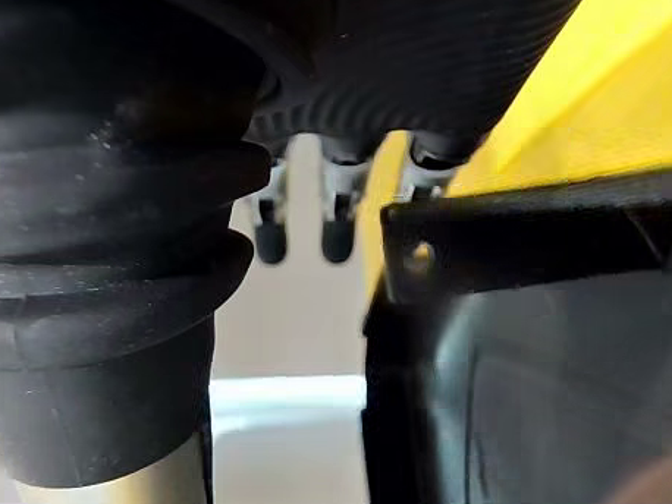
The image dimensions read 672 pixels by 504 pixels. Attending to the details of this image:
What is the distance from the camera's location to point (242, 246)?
79 mm

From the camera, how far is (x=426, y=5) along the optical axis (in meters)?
0.069

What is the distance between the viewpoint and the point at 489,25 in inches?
3.07

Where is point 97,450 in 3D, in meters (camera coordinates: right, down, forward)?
(-0.041, 0.034, 0.068)

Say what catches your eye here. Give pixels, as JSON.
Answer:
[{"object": "housing", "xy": [581, 424]}]

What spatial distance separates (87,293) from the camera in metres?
0.056

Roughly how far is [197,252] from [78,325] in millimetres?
20

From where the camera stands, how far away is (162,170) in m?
0.054

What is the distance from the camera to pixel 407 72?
0.085 meters

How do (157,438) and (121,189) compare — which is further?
(157,438)

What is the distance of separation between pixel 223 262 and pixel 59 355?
2.8cm

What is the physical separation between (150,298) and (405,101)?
0.064 meters

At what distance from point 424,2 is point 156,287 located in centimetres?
5.4

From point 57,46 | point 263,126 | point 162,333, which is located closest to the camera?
point 57,46

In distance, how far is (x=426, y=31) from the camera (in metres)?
0.075

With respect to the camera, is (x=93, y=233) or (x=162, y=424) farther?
(x=162, y=424)

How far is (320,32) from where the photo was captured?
66 mm

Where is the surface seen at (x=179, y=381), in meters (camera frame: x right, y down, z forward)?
(-0.028, 0.023, 0.074)
